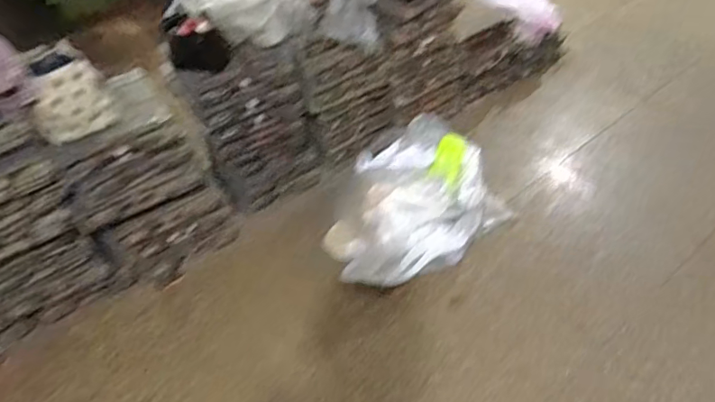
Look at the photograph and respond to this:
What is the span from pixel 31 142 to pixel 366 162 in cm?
102.5

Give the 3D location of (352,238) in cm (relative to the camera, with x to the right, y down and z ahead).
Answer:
(-1.4, 13.0, 174.3)

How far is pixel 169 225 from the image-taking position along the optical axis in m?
1.803

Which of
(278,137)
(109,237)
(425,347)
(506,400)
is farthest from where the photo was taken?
(278,137)

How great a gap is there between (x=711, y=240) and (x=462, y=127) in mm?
1123

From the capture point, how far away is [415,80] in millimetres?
2134

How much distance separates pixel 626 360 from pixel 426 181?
2.781 feet

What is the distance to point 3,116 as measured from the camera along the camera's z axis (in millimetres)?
1414

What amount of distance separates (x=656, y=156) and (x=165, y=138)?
1.772m

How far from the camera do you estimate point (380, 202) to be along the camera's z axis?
1.721 metres

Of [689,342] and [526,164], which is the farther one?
[526,164]

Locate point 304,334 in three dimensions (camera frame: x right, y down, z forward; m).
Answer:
(-0.172, 0.446, 1.681)

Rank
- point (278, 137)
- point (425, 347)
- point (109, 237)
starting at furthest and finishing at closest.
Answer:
point (278, 137) > point (109, 237) > point (425, 347)

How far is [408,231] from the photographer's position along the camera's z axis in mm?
1726

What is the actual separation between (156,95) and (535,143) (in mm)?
1522

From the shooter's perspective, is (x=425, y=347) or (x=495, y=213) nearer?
(x=425, y=347)

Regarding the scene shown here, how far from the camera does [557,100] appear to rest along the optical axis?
2372 mm

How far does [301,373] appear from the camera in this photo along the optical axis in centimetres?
157.6

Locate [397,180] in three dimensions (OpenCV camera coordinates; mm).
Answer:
(141, -69, 1748)

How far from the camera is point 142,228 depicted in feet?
5.812

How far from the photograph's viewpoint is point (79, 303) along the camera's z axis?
1.823 metres

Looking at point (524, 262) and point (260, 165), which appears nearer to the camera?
point (524, 262)

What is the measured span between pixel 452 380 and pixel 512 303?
33.7cm
